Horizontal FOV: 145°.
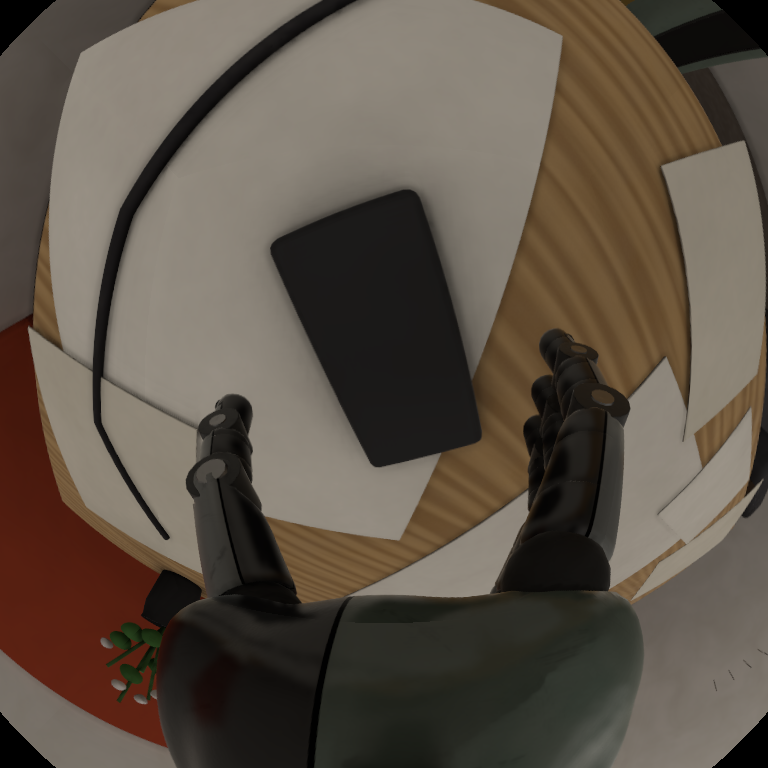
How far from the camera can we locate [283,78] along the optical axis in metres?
0.126

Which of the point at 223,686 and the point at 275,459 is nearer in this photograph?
the point at 223,686

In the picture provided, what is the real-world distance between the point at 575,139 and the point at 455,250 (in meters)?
0.138

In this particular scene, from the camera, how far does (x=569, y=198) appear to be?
0.547 feet

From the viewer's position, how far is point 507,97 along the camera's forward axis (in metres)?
0.130

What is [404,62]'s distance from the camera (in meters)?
0.122

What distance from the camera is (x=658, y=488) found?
330mm

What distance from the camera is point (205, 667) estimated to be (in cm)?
2.3

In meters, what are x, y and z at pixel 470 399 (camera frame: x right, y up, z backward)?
(0.064, -0.011, -0.219)

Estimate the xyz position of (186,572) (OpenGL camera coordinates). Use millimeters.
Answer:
(-467, -445, -515)

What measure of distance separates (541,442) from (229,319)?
0.756ft

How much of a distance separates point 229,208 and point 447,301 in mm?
170

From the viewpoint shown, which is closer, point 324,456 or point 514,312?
point 514,312

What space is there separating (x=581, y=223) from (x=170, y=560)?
2.900 ft

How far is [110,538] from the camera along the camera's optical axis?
1.656 feet

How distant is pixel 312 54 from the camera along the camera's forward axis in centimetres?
11.6

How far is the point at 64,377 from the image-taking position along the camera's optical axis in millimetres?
246

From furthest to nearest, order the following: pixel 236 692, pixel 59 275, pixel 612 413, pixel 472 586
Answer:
pixel 472 586, pixel 59 275, pixel 612 413, pixel 236 692

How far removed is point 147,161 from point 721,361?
64.8cm

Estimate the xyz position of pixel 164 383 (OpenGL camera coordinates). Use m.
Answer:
(-0.220, 0.001, -0.251)

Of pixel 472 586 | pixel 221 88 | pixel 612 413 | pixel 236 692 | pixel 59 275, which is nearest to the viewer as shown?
pixel 236 692

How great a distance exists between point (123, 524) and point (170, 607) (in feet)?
0.757

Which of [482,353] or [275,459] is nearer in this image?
[482,353]
